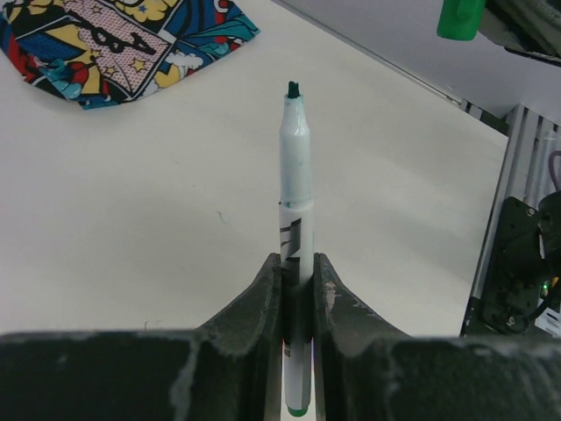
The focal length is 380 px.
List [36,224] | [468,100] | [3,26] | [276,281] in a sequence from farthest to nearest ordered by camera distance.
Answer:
[468,100]
[3,26]
[36,224]
[276,281]

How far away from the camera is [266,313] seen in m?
0.087

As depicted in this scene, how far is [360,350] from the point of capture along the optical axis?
0.033 m

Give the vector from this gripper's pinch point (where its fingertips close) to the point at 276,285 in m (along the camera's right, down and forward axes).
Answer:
(-0.009, 0.002, -0.043)

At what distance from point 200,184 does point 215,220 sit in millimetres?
48

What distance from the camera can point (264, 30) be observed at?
570 millimetres

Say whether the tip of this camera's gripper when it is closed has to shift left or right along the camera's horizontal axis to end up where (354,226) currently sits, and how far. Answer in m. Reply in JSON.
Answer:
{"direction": "right", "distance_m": 0.083}

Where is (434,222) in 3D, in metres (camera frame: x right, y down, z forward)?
(0.202, 0.016, 0.485)

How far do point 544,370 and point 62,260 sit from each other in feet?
1.383

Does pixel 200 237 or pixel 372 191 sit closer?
pixel 200 237

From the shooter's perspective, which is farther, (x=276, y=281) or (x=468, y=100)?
(x=468, y=100)

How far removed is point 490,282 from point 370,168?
20.8 centimetres

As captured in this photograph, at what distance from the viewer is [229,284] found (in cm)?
40.1

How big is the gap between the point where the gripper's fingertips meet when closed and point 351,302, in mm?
57

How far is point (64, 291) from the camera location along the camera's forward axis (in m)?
0.368

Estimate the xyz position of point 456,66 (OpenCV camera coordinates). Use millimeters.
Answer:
(301, -247, 629)

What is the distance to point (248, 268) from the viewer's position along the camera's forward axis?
16.20 inches

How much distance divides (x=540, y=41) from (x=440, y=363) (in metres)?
0.135

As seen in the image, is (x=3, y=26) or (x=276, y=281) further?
(x=3, y=26)

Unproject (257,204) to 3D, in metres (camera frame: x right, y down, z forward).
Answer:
(-0.026, -0.007, 0.446)

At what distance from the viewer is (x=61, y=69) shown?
1.320 feet

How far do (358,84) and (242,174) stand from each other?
244mm

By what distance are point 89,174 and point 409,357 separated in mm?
450

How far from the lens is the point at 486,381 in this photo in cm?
3.0

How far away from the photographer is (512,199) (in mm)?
515

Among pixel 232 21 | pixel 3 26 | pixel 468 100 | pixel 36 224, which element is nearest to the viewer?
pixel 36 224

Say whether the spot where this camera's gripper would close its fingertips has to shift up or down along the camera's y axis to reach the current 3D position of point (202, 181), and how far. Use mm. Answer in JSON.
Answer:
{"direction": "up", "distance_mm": 52}
